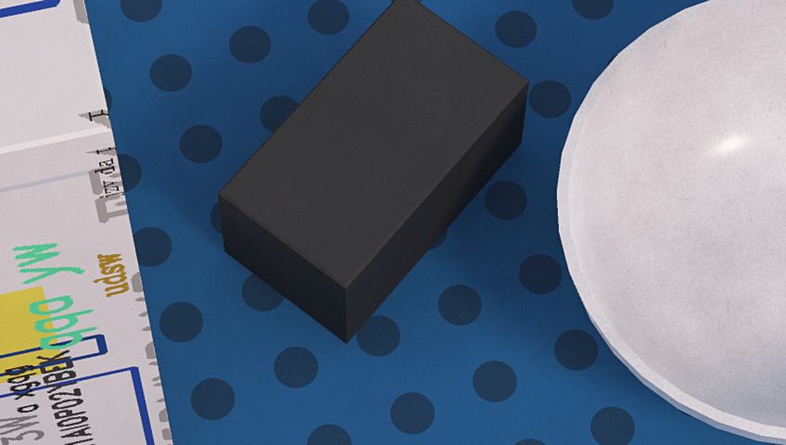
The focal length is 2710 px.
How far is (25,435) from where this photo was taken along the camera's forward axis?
1.933ft

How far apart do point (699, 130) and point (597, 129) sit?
0.041 m

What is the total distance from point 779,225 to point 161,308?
176 mm

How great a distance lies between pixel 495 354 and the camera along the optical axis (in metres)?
0.755

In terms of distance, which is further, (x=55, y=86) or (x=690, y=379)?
(x=690, y=379)

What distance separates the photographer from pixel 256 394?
0.749 m

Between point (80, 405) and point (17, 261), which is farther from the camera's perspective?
point (80, 405)

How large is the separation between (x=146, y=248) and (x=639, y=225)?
0.139 meters

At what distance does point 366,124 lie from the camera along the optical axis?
73.7 centimetres

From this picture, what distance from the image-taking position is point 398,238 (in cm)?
73.1

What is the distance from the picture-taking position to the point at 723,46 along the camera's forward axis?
2.485 ft

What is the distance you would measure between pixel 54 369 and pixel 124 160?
22.4cm

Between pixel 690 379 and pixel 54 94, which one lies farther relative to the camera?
pixel 690 379

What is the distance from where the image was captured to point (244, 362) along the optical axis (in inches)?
29.65

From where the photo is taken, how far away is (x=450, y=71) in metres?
0.743

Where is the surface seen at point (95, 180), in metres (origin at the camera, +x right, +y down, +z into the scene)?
(-0.053, -0.008, 0.482)

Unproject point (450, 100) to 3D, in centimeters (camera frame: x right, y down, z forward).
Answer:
(1.6, -3.3, 74.0)
